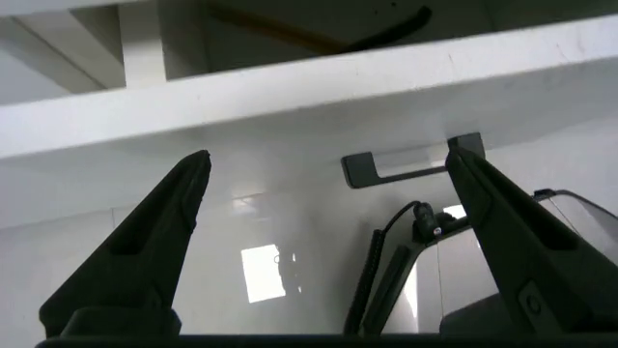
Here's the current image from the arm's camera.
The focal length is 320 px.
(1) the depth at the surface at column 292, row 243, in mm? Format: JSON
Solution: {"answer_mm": 608}
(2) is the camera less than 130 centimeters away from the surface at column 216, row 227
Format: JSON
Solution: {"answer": true}
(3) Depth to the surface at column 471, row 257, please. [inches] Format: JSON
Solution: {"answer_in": 16.4}
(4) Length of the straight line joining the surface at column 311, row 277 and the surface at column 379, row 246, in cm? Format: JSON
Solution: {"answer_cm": 16.3}
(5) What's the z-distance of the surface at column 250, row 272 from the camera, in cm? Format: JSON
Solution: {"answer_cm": 59.9}
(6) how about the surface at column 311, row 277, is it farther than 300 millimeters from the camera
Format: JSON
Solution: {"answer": true}
